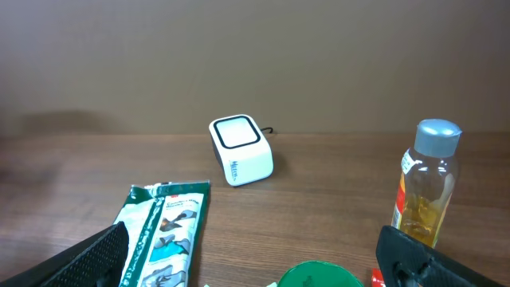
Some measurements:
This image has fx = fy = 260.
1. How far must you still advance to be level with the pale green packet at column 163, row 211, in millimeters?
234 mm.
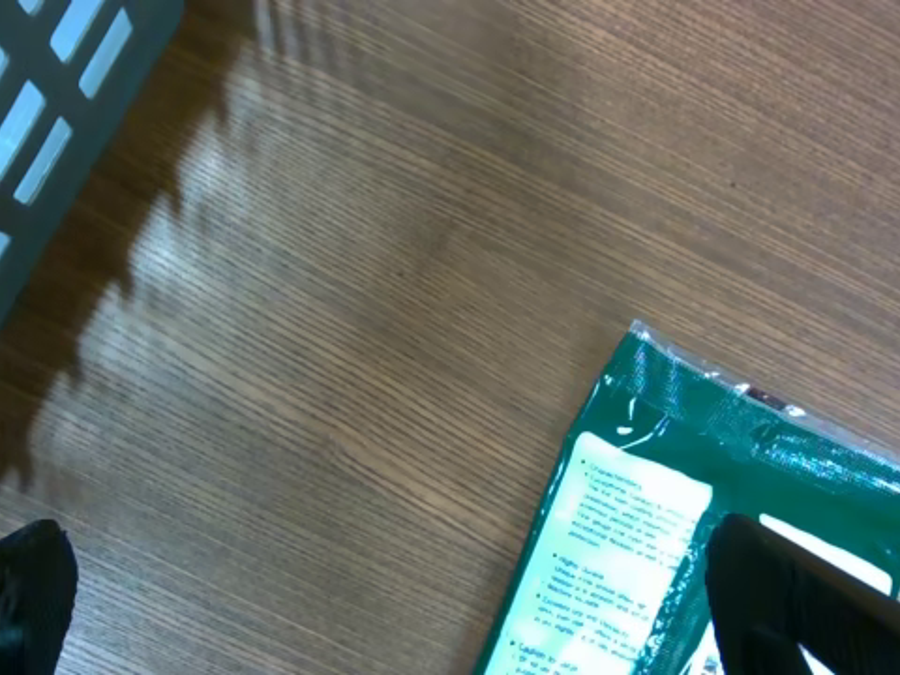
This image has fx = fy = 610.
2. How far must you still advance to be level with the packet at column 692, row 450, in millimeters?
117 mm.
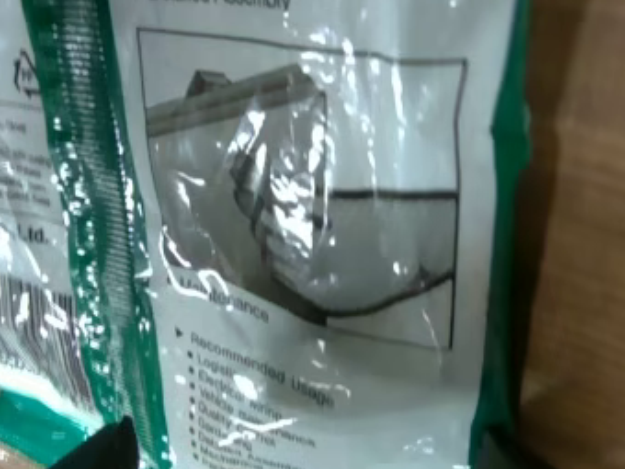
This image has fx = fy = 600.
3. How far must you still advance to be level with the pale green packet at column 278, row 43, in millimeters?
12 mm.
